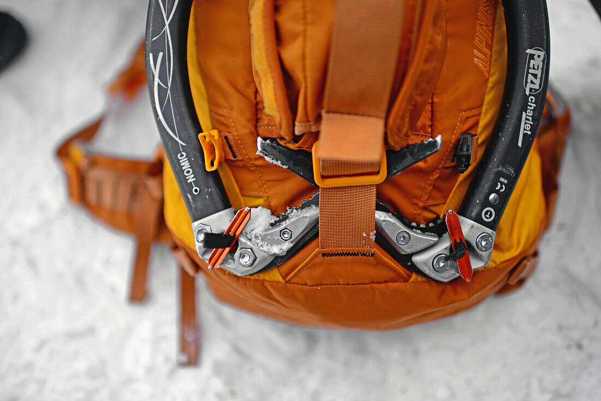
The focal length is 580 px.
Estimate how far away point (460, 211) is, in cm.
44.5
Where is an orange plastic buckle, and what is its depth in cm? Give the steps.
Location: (349, 178)
Edge pixels: (313, 172), (385, 177)
Apparent size = sqrt((385 - 313)^2 + (177 - 172)^2) = 72 px
Actual size: about 5.1 cm
Distance = focal length * actual size / apparent size = 580 * 5.1 / 72 = 41.1 cm
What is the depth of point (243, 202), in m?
0.462
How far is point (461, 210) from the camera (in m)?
0.444
